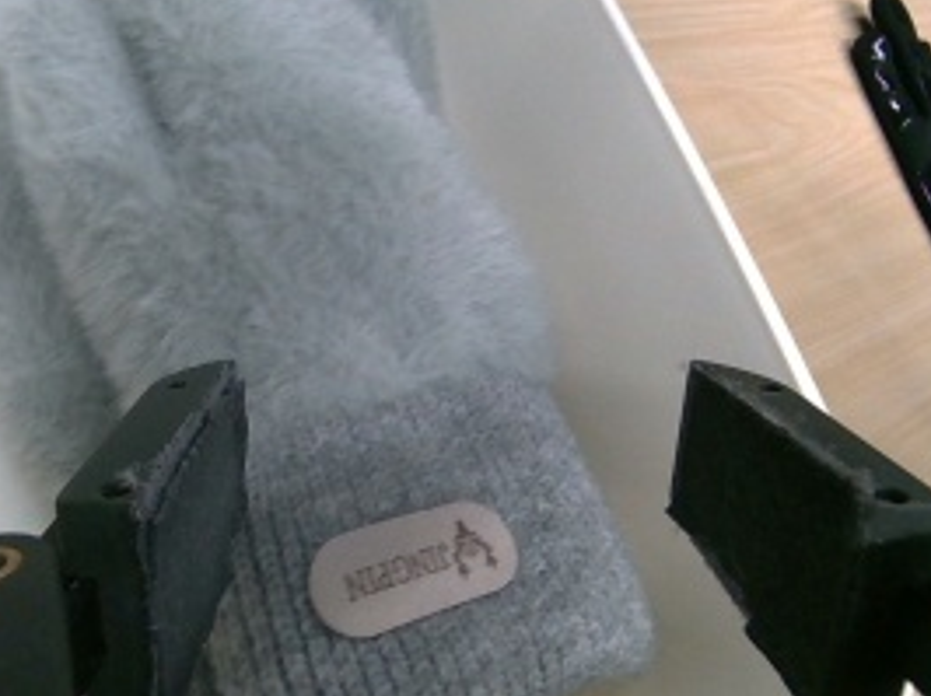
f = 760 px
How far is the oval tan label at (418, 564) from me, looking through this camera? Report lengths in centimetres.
The depth is 12.3 centimetres.
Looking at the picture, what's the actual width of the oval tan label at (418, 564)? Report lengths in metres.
Somewhere near 0.016 metres.
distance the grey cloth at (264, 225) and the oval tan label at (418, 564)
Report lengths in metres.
That's roughly 0.067 metres.
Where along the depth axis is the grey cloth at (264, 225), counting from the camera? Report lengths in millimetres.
140 millimetres.
